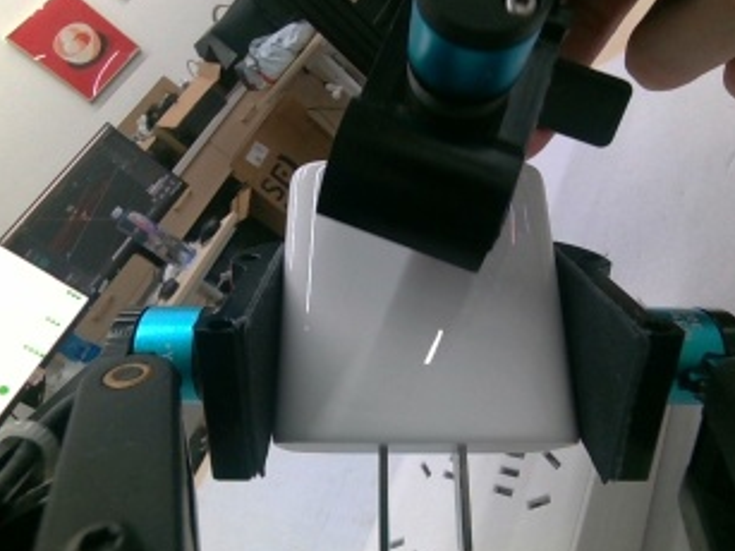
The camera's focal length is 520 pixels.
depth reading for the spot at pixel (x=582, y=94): 0.129 m
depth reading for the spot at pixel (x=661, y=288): 0.204 m
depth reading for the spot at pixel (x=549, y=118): 0.134 m
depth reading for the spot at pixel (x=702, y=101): 0.250 m
